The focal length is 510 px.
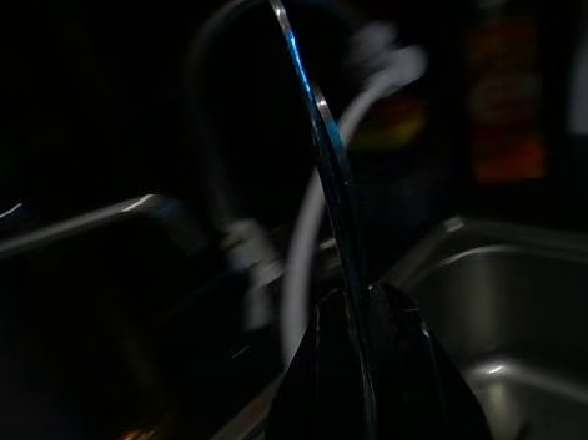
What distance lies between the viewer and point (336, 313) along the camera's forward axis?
3.38 inches

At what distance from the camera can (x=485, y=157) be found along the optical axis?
2.076ft

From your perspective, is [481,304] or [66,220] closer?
[66,220]

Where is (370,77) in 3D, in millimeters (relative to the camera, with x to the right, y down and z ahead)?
(63, -118, 421)

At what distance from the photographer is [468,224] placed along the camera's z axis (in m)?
0.627

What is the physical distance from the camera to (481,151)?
63.2 cm

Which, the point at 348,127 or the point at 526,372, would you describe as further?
the point at 526,372

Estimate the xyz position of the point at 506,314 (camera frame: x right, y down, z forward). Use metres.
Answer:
(0.263, 0.117, 0.610)

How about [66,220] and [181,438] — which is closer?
[66,220]

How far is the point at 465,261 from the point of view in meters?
0.602

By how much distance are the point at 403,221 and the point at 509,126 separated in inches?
6.83

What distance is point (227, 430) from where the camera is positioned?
44.7 centimetres

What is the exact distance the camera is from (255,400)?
1.518 feet

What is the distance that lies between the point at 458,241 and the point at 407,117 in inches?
6.48

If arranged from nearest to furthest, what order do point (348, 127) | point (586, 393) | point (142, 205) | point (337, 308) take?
point (337, 308) → point (142, 205) → point (348, 127) → point (586, 393)

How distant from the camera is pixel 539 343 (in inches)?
23.44

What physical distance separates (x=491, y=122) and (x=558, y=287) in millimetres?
212

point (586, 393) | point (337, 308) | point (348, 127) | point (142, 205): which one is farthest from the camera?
point (586, 393)

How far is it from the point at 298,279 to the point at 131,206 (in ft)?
0.486

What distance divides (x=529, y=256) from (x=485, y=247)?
5.2 cm

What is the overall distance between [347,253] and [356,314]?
1.1cm

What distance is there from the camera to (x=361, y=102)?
41.0cm

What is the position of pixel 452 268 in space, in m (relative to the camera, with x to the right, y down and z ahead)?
(0.192, 0.059, 0.604)
